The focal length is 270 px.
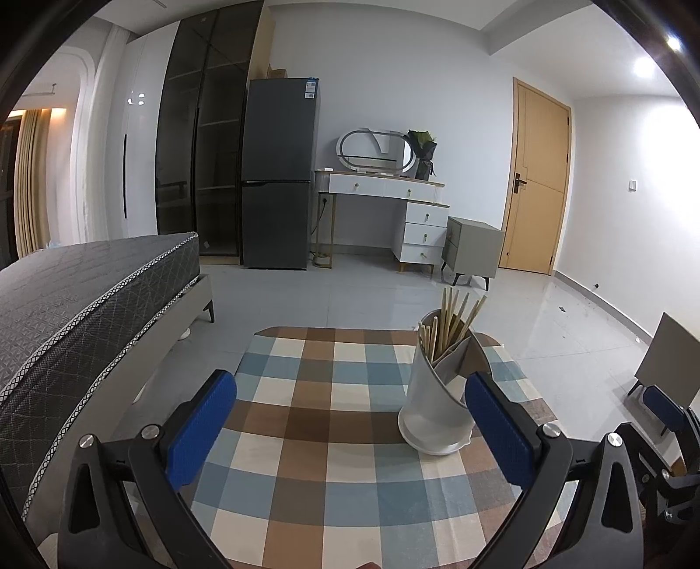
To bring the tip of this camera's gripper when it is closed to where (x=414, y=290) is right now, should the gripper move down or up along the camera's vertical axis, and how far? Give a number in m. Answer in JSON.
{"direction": "up", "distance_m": 0.090}

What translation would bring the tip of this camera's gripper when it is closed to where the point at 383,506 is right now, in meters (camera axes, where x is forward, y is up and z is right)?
(0.117, -0.210, 0.041)

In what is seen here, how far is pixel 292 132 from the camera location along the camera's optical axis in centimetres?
149.2

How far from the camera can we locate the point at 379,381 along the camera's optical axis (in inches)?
18.15

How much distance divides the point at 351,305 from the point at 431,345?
1207mm

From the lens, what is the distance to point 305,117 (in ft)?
4.787

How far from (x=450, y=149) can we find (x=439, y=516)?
2.535m

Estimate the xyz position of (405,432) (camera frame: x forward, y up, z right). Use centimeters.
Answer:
(33.3, -18.3, 7.7)

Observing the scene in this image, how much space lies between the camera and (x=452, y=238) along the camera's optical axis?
1.925m

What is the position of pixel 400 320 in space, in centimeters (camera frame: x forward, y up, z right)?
(139.3, -11.3, 26.7)

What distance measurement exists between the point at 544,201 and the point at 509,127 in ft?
2.974

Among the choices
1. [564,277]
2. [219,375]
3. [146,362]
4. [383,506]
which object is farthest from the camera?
[564,277]

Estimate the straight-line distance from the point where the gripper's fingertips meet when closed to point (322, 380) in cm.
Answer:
34.2

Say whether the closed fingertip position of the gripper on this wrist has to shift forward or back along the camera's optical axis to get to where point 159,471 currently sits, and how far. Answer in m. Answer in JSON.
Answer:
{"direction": "back", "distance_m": 0.083}

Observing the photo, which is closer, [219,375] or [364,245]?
[219,375]

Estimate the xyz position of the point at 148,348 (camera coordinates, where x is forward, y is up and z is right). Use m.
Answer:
(0.660, -0.156, -0.625)

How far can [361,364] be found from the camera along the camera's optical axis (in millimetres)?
501

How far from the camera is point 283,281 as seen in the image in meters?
1.746

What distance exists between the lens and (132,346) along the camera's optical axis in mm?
584

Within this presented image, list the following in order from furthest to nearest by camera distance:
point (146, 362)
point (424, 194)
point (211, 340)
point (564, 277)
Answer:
point (564, 277), point (424, 194), point (211, 340), point (146, 362)

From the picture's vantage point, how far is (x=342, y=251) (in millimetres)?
2422

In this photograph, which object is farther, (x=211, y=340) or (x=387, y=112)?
(x=387, y=112)

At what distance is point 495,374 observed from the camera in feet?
1.587

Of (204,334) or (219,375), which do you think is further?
(204,334)

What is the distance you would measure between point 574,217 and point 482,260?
1756 mm

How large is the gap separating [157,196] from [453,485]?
8.005 feet

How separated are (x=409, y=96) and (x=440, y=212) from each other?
1.119 meters
